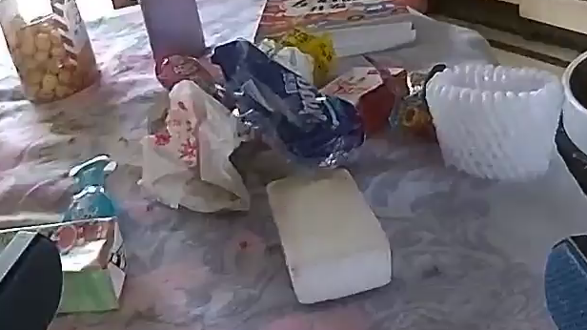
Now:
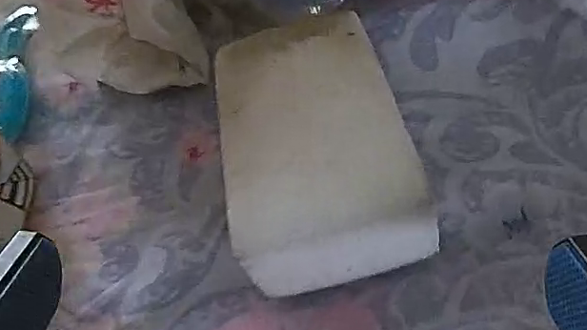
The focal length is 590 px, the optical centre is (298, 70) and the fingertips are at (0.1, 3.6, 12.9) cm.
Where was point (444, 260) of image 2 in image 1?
[393, 287]
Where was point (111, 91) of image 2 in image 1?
[185, 210]
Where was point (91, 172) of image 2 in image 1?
[171, 255]
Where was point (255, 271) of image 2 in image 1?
[298, 280]
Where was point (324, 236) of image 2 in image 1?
[335, 264]
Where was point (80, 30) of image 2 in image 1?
[162, 172]
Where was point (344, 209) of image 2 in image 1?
[345, 253]
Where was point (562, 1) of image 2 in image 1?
[459, 167]
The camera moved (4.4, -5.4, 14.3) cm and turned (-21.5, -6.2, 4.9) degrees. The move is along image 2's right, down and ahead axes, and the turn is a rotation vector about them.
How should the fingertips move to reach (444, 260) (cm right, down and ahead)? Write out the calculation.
In image 1: (393, 287)
Lens distortion: large, but it mostly cancels out here
Corrected for the turn = (393, 287) rotated by (21.5, 6.2, -4.9) degrees = (461, 48)
Shift in y = 48 - 260 = -212 px
Pixels from centre = 48 - 70 = -22 px
Depth = (focal length * move down - pixels from centre * move ahead) / shift = (590 * (-5.4) - (-22) * 14.3) / (-212) = (-3186 - (-314.6)) / (-212) = -2871.4 / (-212) = 13.5 cm
Right of the camera ~ 3.6 cm
Down from the camera ~ 4.7 cm
From the fingertips = (right, down, depth) - fingertips = (3.6, 4.7, 13.5) - (0.1, 3.6, 12.9) = (3.5, 1.1, 0.6) cm
Between the fingers? maybe
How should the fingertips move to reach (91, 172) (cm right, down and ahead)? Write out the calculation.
In image 1: (171, 255)
Lens distortion: large, but it mostly cancels out here
Corrected for the turn = (171, 255) rotated by (21.5, 6.2, -4.9) degrees = (247, 34)
Shift in x = 247 - 91 = 156 px
Pixels from centre = 247 - 298 = -51 px
Depth = (focal length * move right - pixels from centre * move ahead) / shift = (590 * 4.4 - (-51) * 14.3) / 156 = (2596 - (-729.3)) / 156 = 3325.3 / 156 = 21.3 cm
Right of the camera ~ -7.9 cm
Down from the camera ~ 3.9 cm
From the fingertips = (right, down, depth) - fingertips = (-7.9, 3.9, 21.3) - (0.1, 3.6, 12.9) = (-8.0, 0.3, 8.4) cm
Between the fingers? no
